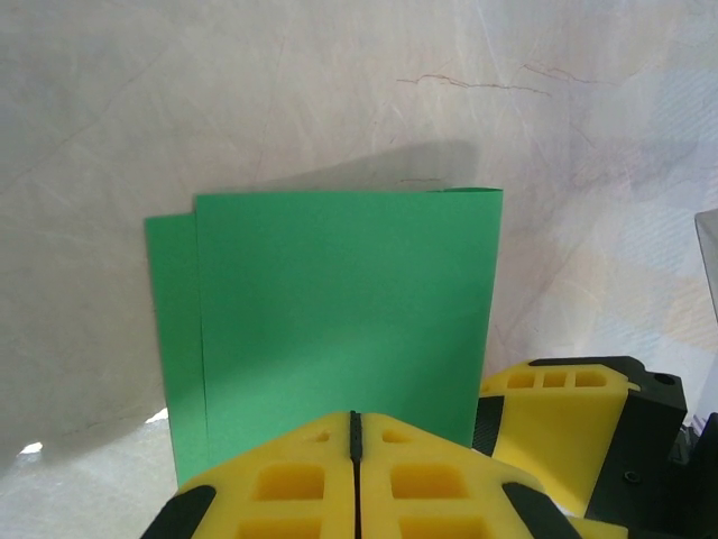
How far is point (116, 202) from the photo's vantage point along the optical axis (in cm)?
7.7

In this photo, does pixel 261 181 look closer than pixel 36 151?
No

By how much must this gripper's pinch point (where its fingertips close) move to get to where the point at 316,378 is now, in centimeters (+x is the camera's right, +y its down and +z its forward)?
(-1.0, -0.8, 1.9)

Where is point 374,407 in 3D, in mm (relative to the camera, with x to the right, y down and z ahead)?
(6, 38, 123)

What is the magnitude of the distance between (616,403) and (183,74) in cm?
15.3

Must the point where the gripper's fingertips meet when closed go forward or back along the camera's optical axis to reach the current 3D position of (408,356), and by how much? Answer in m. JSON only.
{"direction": "forward", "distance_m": 0.031}

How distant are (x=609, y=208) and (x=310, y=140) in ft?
0.572

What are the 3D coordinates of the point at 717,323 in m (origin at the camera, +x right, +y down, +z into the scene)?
(0.391, 0.057, 0.468)

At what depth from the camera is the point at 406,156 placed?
0.388ft

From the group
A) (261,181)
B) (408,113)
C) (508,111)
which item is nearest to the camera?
(261,181)

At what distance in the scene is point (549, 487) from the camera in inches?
6.35

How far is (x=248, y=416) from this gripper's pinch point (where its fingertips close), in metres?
0.029

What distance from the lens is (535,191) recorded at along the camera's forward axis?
0.164 metres

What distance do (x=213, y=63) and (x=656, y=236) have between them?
0.925 ft

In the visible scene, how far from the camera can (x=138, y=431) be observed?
0.301 feet

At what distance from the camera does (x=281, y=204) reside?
0.095 metres

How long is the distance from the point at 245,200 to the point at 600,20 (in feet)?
0.508

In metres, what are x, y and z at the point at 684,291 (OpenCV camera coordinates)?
(0.263, 0.016, 0.344)

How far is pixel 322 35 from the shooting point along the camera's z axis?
0.093 meters

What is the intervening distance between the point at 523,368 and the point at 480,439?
0.032 meters

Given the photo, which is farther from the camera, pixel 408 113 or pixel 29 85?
pixel 408 113

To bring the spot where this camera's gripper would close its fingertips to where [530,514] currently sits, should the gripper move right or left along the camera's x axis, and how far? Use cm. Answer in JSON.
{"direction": "right", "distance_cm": 2.2}

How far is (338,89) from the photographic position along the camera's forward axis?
0.100 metres

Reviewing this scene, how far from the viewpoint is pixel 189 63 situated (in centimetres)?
7.9

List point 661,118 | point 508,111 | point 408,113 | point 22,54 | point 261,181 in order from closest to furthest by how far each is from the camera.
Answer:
1. point 22,54
2. point 261,181
3. point 408,113
4. point 508,111
5. point 661,118

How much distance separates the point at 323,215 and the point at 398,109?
0.036m

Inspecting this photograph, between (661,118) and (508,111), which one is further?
(661,118)
